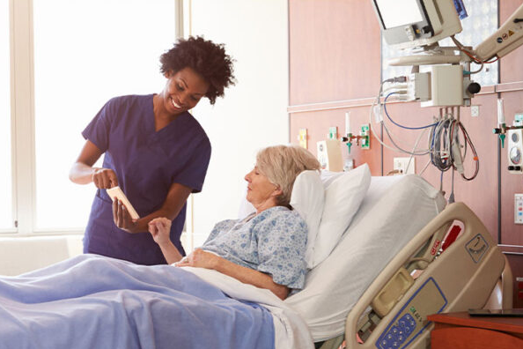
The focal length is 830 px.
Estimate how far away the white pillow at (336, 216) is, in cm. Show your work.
Endpoints: (362, 165), (310, 268)
Real size ≈ 36.3 cm
Size in the image = √((362 − 310)² + (268 − 165)²) = 115 px
Depth = focal length × real size ÷ size in the image = 830 × 36.3 ÷ 115 = 262.0 cm
